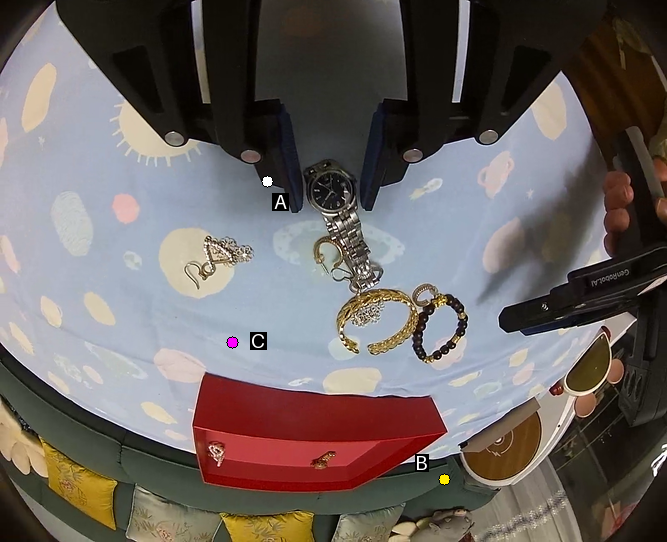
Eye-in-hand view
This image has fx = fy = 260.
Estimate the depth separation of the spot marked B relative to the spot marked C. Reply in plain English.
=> By about 71.0 cm.
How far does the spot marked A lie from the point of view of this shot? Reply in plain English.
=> Depth: 9.5 cm.
